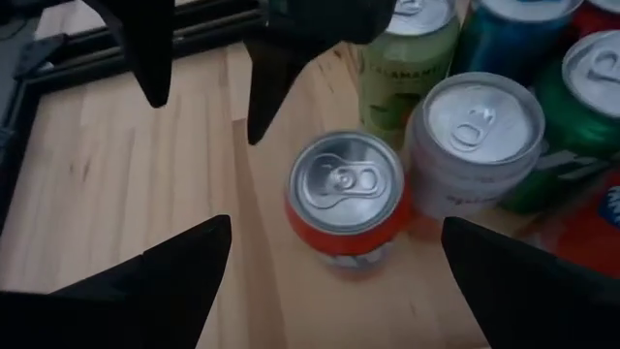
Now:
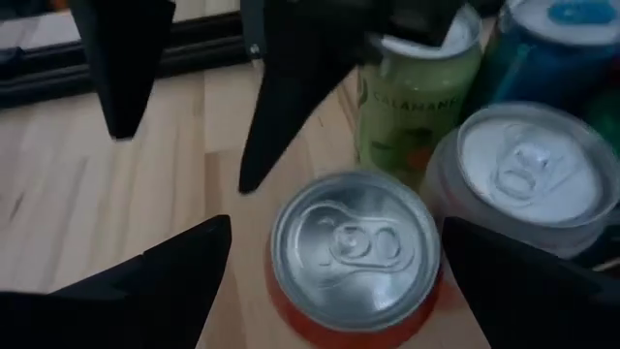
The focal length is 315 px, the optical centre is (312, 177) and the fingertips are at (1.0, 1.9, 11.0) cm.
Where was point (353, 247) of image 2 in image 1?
[344, 182]
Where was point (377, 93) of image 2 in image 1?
[372, 65]
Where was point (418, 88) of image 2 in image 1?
[405, 60]
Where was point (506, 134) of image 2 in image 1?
[463, 97]
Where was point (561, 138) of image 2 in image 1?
[506, 97]
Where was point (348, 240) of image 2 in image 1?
[341, 178]
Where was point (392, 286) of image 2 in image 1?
[372, 206]
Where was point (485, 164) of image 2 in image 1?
[446, 121]
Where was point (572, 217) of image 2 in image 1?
[509, 155]
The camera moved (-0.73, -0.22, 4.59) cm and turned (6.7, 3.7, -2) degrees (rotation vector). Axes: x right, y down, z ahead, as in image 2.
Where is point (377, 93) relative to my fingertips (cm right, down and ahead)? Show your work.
Same point in image 1: (372, 65)
Lens distortion: small
With the camera's turn undone = (372, 65) rotated by (-6.7, -3.7, 2) degrees = (353, 108)
Shift in x = 353 - 377 = -24 px
Pixels from centre = 353 - 312 = 41 px
Depth = (focal length · move right - pixels from centre · move ahead) / shift = (315 · (-0.73) - 41 · 4.59) / (-24) = (-229.95 - 188.19) / (-24) = -418.14 / (-24) = 17.4 cm
Right of the camera = (x - centre x) · depth / focal length = (377 - 312) · 17.4 / 315 = 3.6 cm
Down from the camera = (y - centre y) · depth / focal length = (93 - 177) · 17.4 / 315 = -4.6 cm
From the fingertips = (right, down, depth) - fingertips = (3.6, -4.6, 17.4) - (1.0, 1.9, 11.0) = (2.6, -6.5, 6.4) cm
Is that point where the fingertips would close? no
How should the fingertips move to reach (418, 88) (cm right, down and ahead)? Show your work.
Same point in image 1: (405, 60)
Lens distortion: small
With the camera's turn undone = (405, 60) rotated by (-6.7, -3.7, 2) degrees = (384, 105)
Shift in x = 384 - 418 = -34 px
Pixels from centre = 384 - 312 = 72 px
Depth = (focal length · move right - pixels from centre · move ahead) / shift = (315 · (-0.73) - 72 · 4.59) / (-34) = (-229.95 - 330.48) / (-34) = -560.43 / (-34) = 16.5 cm
Right of the camera = (x - centre x) · depth / focal length = (418 - 312) · 16.5 / 315 = 5.6 cm
Down from the camera = (y - centre y) · depth / focal length = (88 - 177) · 16.5 / 315 = -4.7 cm
From the fingertips = (right, down, depth) - fingertips = (5.6, -4.7, 16.5) - (1.0, 1.9, 11.0) = (4.6, -6.6, 5.5) cm
Is that point where the fingertips would close? no
